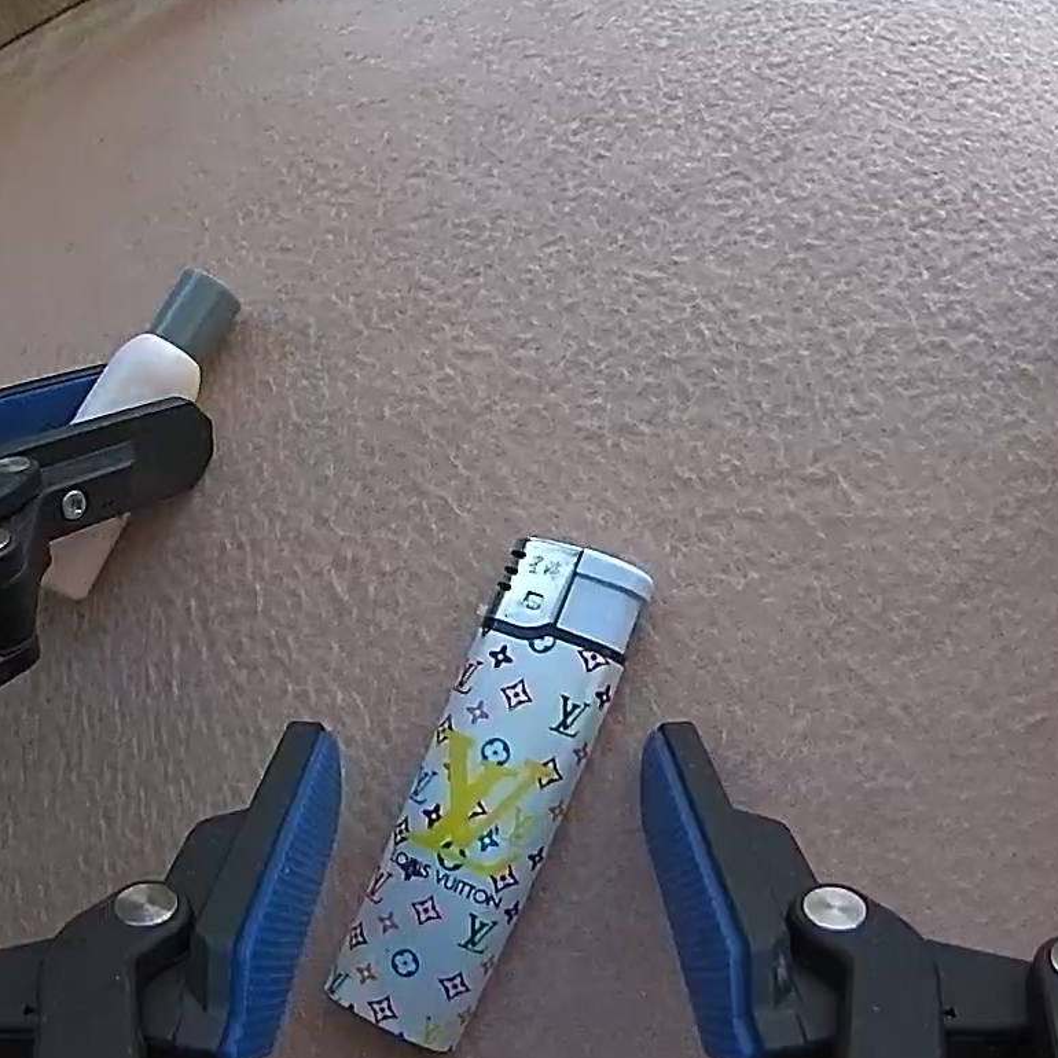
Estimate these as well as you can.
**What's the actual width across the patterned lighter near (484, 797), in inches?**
It measures about 0.9 in.

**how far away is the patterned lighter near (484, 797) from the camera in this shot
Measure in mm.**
121 mm, roughly.

